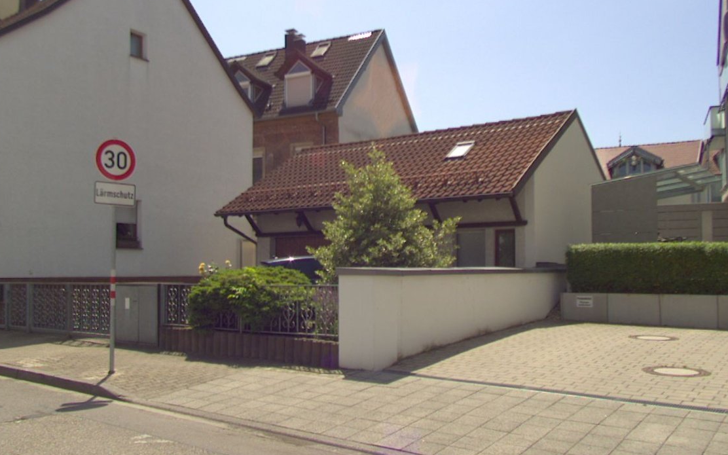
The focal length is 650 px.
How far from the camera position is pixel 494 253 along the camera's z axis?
1596 centimetres

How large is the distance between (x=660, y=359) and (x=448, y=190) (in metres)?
7.08

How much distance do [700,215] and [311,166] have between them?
1323 centimetres

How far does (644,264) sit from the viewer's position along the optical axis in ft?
44.8

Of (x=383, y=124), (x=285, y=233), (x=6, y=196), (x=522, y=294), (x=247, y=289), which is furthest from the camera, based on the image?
(x=383, y=124)

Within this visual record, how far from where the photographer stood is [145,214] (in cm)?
1951

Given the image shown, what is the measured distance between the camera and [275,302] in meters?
9.77

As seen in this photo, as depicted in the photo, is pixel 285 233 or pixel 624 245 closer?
pixel 624 245

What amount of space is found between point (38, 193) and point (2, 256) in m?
1.88

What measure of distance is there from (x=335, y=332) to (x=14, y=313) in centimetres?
902

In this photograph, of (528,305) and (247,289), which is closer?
(247,289)

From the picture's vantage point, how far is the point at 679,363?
28.6ft

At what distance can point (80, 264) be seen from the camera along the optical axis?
57.5 feet

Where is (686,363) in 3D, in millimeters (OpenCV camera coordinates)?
(4161, 1727, 8744)

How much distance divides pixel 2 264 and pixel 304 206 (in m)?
7.68

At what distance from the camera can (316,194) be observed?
58.1ft

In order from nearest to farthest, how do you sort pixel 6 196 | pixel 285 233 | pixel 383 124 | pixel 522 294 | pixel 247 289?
pixel 247 289 → pixel 522 294 → pixel 6 196 → pixel 285 233 → pixel 383 124

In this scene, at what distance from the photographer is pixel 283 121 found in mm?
30009

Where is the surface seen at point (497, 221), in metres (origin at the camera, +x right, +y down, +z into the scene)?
(3.13, -0.13, 15.77)

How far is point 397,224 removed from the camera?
1204 cm

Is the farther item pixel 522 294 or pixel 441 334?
pixel 522 294

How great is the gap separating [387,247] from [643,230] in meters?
7.30

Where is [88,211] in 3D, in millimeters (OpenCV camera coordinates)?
(-7725, -449, 17835)
